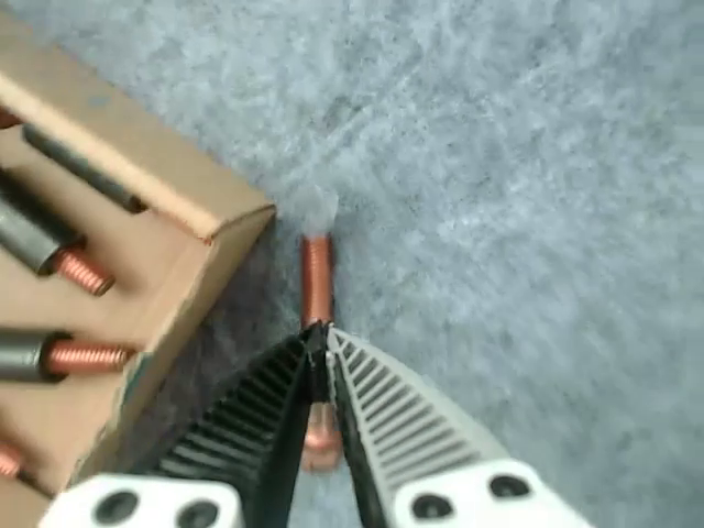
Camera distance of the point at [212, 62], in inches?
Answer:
Approximately 5.6 inches.
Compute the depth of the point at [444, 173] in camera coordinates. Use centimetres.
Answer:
The camera is 14.2 centimetres from the point at [444, 173].
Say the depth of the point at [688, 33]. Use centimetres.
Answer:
Somewhere near 12.7 centimetres.
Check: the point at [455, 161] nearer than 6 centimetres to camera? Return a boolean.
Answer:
False
